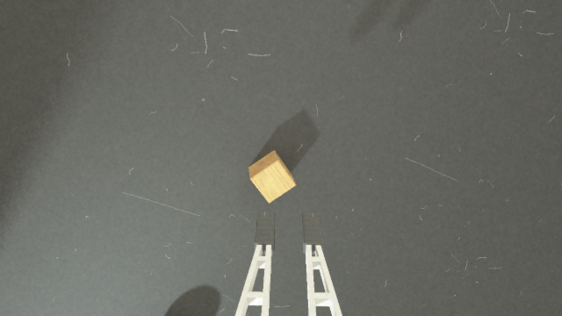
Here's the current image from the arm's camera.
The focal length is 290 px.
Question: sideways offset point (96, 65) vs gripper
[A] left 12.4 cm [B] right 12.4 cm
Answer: [A]

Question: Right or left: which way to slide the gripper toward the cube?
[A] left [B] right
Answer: [A]

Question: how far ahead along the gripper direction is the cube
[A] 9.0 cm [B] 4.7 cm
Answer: [B]

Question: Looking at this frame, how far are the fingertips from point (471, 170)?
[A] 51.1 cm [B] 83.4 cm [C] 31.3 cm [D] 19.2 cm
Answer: [D]

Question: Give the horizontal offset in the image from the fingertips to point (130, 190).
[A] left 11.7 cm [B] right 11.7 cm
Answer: [A]

